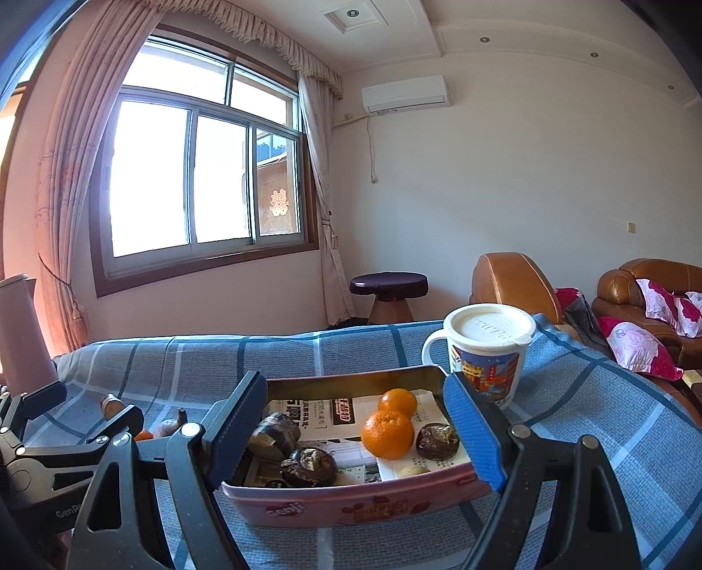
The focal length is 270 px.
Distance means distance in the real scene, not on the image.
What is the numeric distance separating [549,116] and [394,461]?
2.78 m

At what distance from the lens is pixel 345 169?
7.867 feet

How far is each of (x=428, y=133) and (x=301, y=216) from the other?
1378 mm

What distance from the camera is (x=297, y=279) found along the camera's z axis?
6.970 feet

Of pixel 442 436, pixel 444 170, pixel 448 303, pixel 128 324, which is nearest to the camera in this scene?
pixel 442 436

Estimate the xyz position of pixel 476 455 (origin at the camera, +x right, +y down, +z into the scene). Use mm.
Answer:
(43, 54, 76)

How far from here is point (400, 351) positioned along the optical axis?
33.7 cm

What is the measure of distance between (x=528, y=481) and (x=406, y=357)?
0.937ft

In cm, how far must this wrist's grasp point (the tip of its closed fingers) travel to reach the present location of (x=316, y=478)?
10.5

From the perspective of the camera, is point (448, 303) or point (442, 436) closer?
point (442, 436)

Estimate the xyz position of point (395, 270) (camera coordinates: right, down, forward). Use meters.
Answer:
(0.390, -0.290, 2.470)

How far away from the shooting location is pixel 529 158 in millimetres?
1699

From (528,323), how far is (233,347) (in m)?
0.36

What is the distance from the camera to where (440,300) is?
7.788 ft

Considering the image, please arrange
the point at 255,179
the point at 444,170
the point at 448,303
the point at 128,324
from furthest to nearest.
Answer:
the point at 448,303
the point at 444,170
the point at 255,179
the point at 128,324

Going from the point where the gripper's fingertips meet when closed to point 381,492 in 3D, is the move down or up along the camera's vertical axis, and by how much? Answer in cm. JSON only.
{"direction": "down", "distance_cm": 8.2}

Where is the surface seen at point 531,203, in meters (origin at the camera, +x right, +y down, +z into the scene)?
(1.502, -0.838, 1.813)

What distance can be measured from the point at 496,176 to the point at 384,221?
1.12 m

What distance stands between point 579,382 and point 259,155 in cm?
219.6

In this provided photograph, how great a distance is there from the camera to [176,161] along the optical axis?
1139mm

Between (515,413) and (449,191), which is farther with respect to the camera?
(449,191)

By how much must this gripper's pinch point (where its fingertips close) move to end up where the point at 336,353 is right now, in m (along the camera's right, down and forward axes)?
(-0.023, 0.028, 0.208)

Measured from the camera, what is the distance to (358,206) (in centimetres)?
244.6

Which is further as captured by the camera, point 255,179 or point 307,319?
point 307,319

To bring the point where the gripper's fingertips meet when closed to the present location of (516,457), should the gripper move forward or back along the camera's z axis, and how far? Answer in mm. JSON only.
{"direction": "back", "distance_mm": 68}

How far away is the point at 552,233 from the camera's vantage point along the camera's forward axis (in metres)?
1.79

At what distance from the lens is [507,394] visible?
0.24 m
